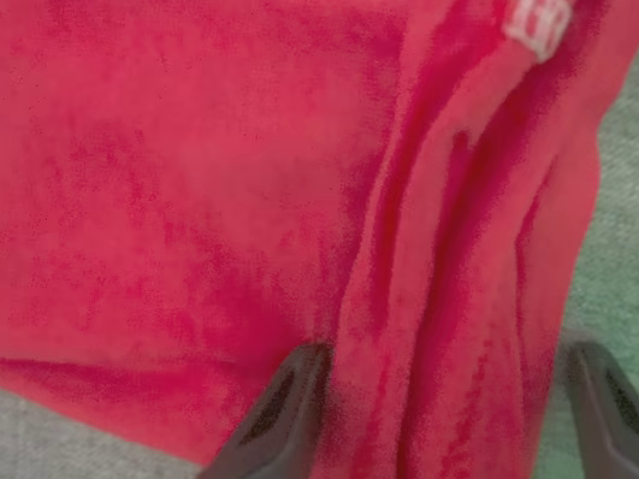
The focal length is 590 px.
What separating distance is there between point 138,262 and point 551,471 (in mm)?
74

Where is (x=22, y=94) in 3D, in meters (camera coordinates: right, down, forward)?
(-0.047, -0.023, 0.107)

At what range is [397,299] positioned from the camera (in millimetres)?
85

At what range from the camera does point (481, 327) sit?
8.2cm

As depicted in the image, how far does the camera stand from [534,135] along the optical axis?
0.079 m

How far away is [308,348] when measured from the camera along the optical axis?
0.094 metres

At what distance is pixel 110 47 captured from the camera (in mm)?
102

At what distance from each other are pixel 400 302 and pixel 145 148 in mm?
48

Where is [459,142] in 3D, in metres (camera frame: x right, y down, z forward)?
(0.019, -0.013, 0.080)

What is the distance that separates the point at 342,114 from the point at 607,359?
5.4 centimetres

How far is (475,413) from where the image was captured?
0.085m

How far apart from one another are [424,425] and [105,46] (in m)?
0.078

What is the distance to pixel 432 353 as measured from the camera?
8.5cm

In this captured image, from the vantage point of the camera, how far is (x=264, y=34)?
0.094 metres

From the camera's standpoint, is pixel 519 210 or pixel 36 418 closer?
pixel 519 210

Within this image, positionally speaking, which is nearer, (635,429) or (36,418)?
(635,429)

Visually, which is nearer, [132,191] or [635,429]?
[635,429]

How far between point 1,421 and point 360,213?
0.251ft

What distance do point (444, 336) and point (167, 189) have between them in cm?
4.9

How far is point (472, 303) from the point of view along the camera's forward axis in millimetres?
82

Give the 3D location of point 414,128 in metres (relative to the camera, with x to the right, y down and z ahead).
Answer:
(0.014, -0.016, 0.084)
